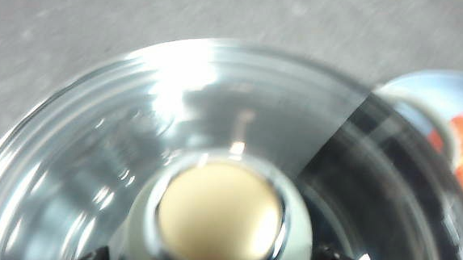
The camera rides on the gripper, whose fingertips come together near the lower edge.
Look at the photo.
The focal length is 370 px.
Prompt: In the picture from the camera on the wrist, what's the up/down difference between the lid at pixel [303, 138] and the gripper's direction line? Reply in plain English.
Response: Go 2.0cm up.

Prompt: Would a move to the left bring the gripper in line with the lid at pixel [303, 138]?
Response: no

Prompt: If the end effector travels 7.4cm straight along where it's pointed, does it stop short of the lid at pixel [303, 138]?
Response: yes

